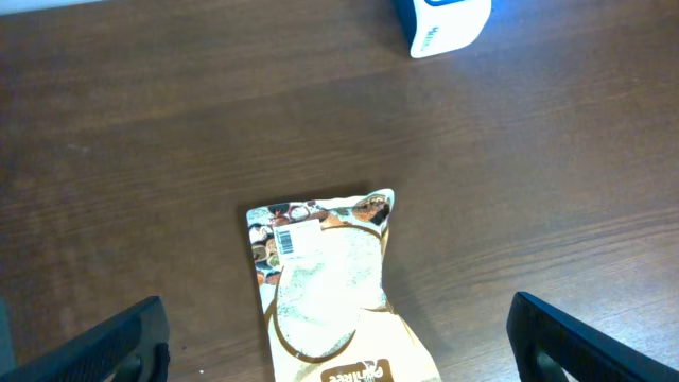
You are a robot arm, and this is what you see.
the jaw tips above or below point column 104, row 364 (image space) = above
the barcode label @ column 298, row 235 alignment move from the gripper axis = left by 4.4 centimetres / down by 12.6 centimetres
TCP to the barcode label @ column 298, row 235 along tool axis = 23.1 centimetres
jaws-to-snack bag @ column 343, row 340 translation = right by 0.3 centimetres / down by 21.0 centimetres / forward by 17.1 centimetres
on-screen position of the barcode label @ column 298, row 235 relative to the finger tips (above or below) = above
